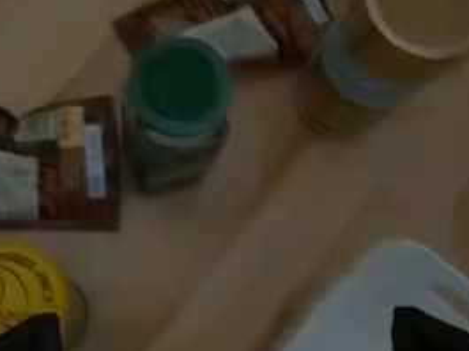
how far is it the lid at x=179, y=85 to the brown packet at x=2, y=172
Reply in plain English.
Just about 5.2 inches.

which is deeper the lid at x=179, y=85 or the brown packet at x=2, y=172
Reply in plain English.
The brown packet is more distant.

Let's figure out how wide the lid at x=179, y=85 is. Reply in plain English.
About 1.7 inches, judging by the image.

